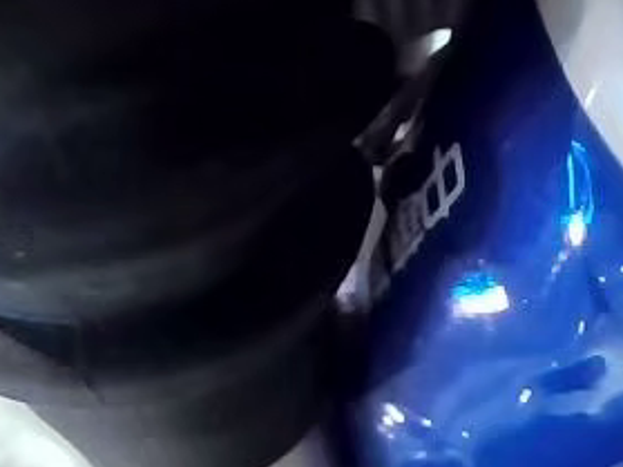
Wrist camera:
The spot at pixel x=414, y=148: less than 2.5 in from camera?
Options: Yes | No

No

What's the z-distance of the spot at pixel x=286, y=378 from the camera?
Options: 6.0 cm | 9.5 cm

9.5 cm

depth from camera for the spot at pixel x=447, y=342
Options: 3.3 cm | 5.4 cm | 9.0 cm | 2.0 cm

9.0 cm

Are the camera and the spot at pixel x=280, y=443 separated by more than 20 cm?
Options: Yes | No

No

